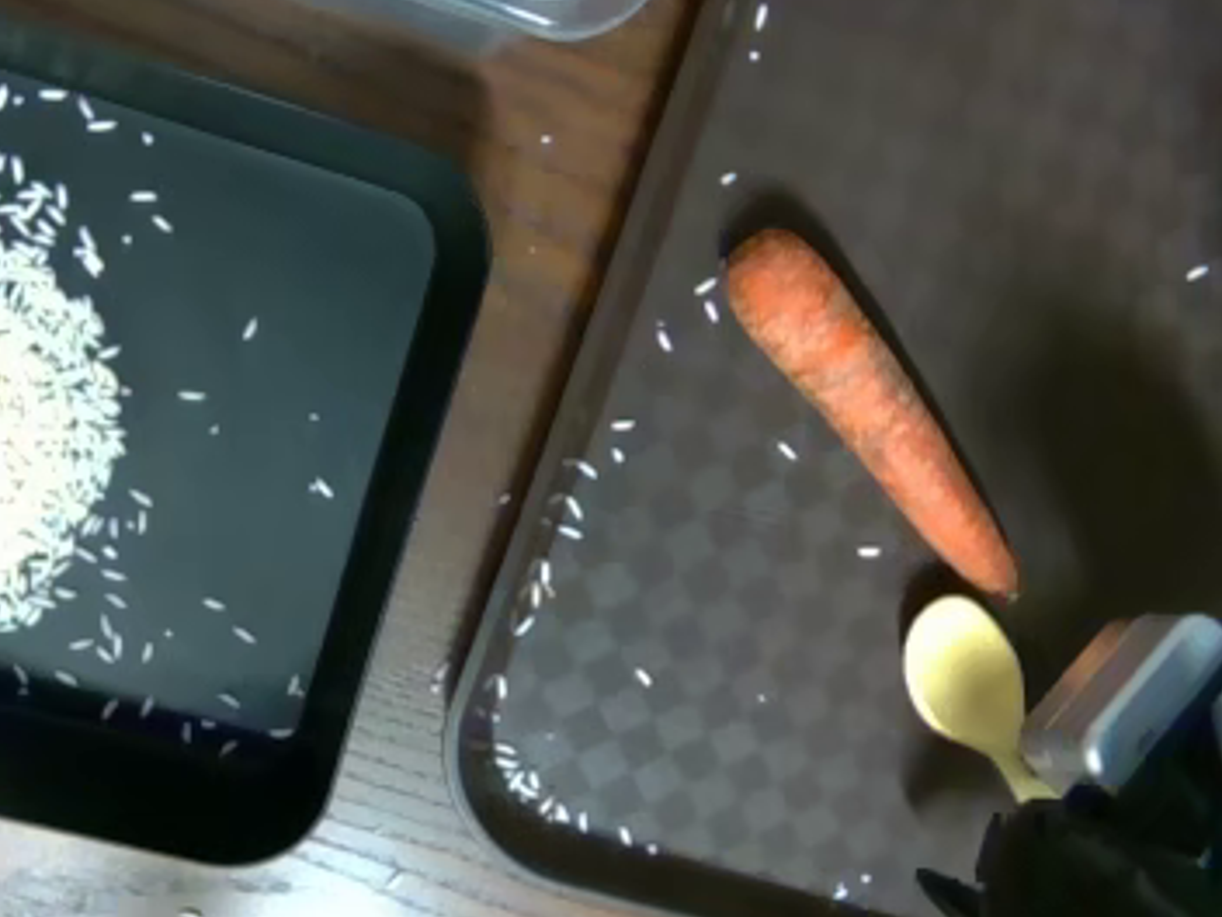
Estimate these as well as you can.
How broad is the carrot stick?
2.3 centimeters
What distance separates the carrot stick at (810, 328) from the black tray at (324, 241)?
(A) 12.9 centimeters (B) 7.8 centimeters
A
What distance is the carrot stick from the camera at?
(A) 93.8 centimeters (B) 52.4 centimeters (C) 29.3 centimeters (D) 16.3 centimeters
C
